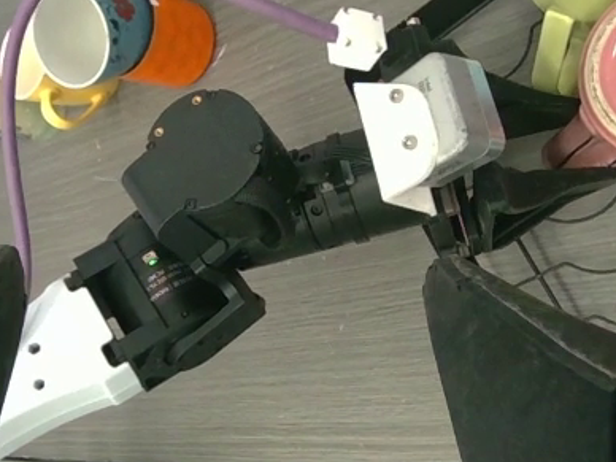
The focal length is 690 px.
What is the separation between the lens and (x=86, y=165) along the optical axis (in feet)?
2.393

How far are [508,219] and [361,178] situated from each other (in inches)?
3.75

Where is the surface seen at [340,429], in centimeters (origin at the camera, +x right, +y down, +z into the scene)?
(2.4, 15.6, 56.1)

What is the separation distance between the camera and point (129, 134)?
0.693m

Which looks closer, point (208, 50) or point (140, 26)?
point (140, 26)

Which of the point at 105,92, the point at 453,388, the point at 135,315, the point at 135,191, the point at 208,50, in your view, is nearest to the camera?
the point at 453,388

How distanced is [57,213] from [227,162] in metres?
0.534

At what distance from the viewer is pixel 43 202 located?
77.3cm

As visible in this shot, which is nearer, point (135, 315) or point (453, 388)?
point (453, 388)

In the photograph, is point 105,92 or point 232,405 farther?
point 105,92

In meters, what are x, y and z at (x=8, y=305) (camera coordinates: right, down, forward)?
(-0.061, 0.015, 0.135)

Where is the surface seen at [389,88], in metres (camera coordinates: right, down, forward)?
(0.031, -0.055, 0.267)

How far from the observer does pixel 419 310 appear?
52.4cm

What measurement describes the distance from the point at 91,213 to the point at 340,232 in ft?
1.481

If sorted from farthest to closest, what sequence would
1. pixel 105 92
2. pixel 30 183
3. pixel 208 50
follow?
1. pixel 30 183
2. pixel 105 92
3. pixel 208 50

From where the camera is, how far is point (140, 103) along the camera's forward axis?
682mm

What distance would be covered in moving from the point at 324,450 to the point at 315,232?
0.281 m

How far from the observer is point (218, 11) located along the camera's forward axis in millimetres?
626

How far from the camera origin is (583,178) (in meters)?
0.368

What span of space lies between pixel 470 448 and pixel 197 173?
0.617 feet

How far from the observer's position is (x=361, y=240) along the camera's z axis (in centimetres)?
35.8

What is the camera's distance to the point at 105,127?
0.714m

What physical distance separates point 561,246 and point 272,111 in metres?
0.264
